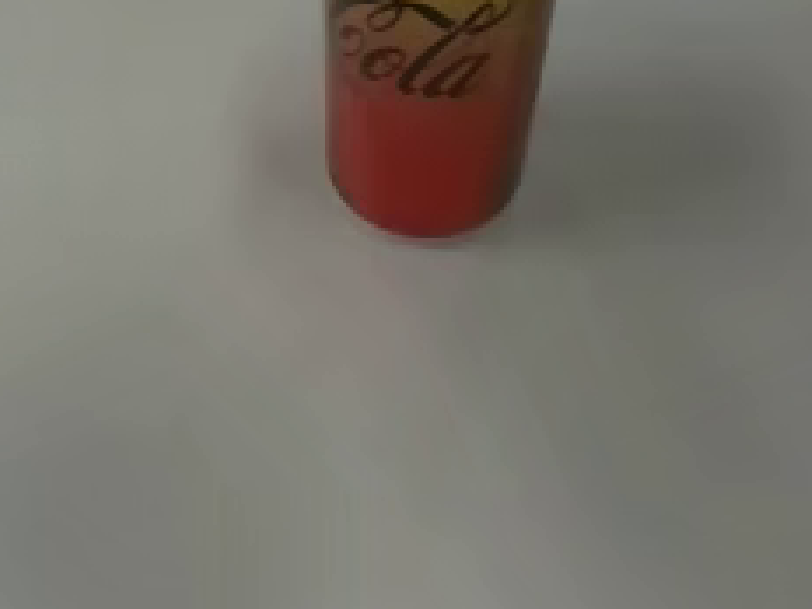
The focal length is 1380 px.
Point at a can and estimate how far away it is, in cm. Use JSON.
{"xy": [442, 68], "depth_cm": 36.4}
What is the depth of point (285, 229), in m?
0.44
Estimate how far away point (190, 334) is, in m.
0.43
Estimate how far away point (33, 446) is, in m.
0.41
